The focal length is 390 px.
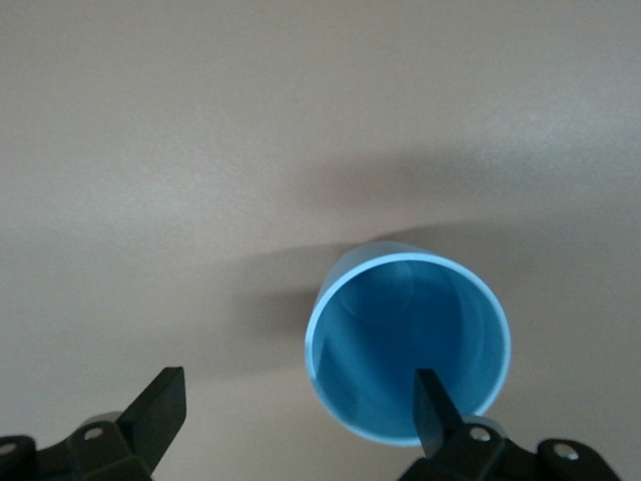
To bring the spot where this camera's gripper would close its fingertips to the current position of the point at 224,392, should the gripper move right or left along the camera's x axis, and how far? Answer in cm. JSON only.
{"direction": "left", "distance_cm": 5.5}

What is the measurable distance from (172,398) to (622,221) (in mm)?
268

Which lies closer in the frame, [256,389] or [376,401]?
[376,401]

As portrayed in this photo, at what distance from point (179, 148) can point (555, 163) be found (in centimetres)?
22.7

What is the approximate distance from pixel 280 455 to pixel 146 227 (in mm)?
174

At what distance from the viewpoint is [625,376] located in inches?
9.94

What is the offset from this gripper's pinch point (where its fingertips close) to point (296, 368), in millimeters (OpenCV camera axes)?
(-7, 18, 88)

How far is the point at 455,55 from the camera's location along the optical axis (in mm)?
224

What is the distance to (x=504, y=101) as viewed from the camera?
228mm

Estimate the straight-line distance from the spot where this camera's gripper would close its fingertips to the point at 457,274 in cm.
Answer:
9.2

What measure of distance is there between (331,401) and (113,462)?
0.265 feet

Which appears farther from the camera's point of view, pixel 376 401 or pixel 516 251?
pixel 516 251

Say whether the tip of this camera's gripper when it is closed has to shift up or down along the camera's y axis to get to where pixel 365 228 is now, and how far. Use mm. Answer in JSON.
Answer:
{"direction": "up", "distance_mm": 72}

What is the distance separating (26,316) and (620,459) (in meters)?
0.404

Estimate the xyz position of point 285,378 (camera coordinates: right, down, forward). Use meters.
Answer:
(-0.025, 0.087, 0.253)

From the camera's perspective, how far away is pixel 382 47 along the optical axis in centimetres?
22.4

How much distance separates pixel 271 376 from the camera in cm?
25.3

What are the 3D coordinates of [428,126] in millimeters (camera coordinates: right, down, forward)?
(62, -70, 230)

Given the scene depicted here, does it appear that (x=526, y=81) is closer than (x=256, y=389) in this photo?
Yes

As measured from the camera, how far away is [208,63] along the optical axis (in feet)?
0.738

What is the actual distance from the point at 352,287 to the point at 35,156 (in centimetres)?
20.8

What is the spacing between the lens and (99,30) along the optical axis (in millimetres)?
223

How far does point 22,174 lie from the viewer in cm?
23.4

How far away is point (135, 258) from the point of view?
0.242 meters

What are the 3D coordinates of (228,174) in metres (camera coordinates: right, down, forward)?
(-0.057, -0.042, 0.234)
